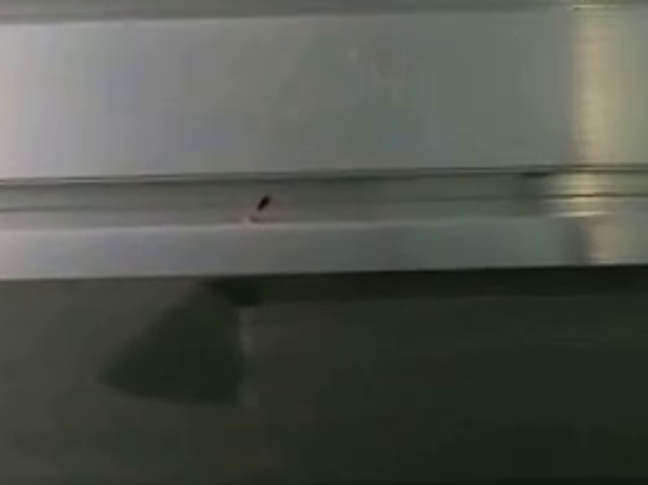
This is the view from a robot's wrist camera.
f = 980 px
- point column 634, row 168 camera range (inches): 8.6
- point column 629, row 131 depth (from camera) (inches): 8.5
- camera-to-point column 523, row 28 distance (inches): 8.3
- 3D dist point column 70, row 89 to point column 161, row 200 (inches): 1.2
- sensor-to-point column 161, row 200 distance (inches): 8.2
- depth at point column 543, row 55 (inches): 8.3
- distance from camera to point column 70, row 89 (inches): 7.8
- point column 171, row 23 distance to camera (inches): 7.7
